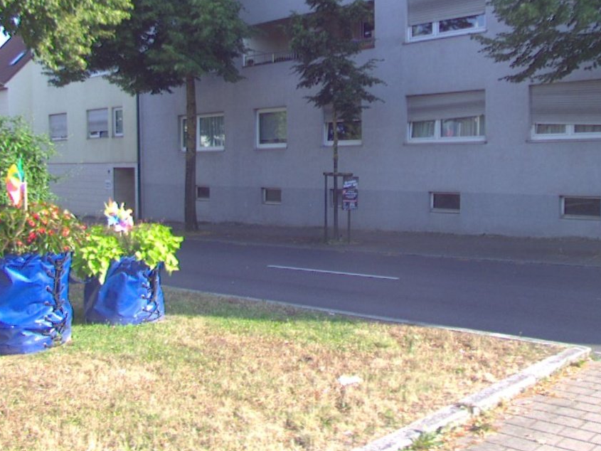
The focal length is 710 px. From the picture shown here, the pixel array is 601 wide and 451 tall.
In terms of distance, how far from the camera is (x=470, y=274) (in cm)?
1220

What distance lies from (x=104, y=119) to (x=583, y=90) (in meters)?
20.7

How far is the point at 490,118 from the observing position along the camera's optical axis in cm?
1756

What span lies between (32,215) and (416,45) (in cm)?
1470

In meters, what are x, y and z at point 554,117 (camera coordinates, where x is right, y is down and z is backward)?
(5.94, -2.45, -16.54)

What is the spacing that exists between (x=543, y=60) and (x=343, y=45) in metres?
5.37

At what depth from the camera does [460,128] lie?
18574 mm

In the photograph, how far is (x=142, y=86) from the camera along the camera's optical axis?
23.8 meters

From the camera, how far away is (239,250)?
18.0 meters

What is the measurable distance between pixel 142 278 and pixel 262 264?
712 centimetres

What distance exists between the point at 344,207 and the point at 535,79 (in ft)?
18.0

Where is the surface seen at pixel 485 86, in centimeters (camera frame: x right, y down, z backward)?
(462, -337, -1759)

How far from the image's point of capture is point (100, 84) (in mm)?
30301

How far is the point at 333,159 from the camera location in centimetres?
2123

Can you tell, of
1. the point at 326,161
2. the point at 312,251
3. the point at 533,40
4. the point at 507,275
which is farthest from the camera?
the point at 326,161

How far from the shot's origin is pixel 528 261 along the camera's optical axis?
13.9m

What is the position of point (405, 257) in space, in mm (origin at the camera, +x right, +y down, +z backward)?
(2251, 674, -15341)

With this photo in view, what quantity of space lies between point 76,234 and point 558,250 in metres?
11.7

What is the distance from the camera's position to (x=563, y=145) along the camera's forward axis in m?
16.4

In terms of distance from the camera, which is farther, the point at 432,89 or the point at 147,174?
the point at 147,174

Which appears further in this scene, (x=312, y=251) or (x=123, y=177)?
(x=123, y=177)

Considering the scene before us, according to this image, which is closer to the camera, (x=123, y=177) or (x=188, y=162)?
(x=188, y=162)

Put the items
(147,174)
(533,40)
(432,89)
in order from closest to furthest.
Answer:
1. (533,40)
2. (432,89)
3. (147,174)
